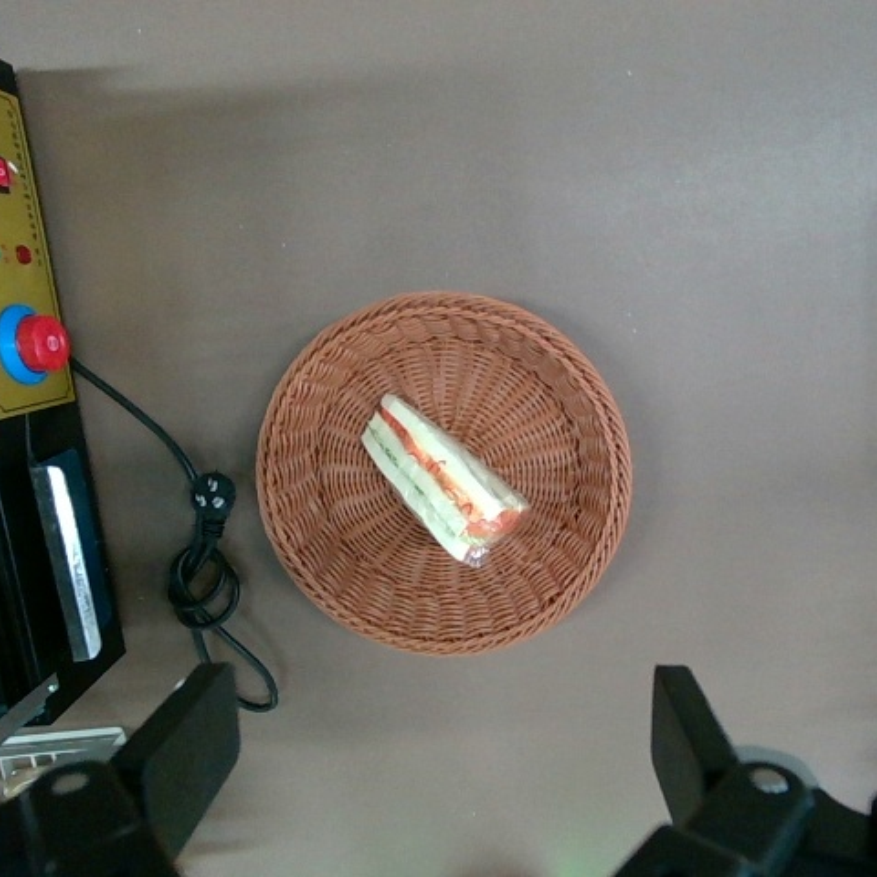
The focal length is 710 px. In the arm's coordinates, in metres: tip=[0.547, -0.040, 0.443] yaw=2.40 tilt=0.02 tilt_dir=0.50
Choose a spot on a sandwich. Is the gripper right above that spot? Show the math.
Sandwich: pixel (446, 479)
Spot straight below the gripper: (488, 418)
Offset right in the image ~ -0.028 m
Offset up in the image ~ -0.033 m
Image right, in the arm's axes = (cos(yaw), sin(yaw)) = (cos(2.40), sin(2.40)) = (-0.737, 0.675)
Image up, in the arm's axes = (-sin(yaw), cos(yaw)) = (-0.675, -0.737)
Move = offset right * image right + offset up * image up = -0.028 * (-0.737, 0.675) + (-0.033) * (-0.675, -0.737) = (0.043, 0.005) m
Goal = tip + move = (0.547, -0.040) + (0.043, 0.005) = (0.590, -0.035) m
Distance to move = sqrt(0.043**2 + 0.005**2) = 0.043 m
Lined up (within 0.02 m)? 0.043 >= 0.02, so no
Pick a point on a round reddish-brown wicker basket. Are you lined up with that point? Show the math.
Round reddish-brown wicker basket: pixel (517, 366)
Spot straight below the gripper: (488, 418)
Offset right in the image ~ 0.024 m
Offset up in the image ~ 0.042 m
Image right, in the arm's axes = (cos(yaw), sin(yaw)) = (cos(2.40), sin(2.40)) = (-0.737, 0.675)
Image up, in the arm's axes = (-sin(yaw), cos(yaw)) = (-0.675, -0.737)
Move = offset right * image right + offset up * image up = 0.024 * (-0.737, 0.675) + 0.042 * (-0.675, -0.737) = (-0.046, -0.015) m
Goal = tip + move = (0.547, -0.040) + (-0.046, -0.015) = (0.501, -0.055) m
Distance to move = sqrt((-0.046)**2 + (-0.015)**2) = 0.048 m
Lined up (within 0.02 m)? 0.048 >= 0.02, so no
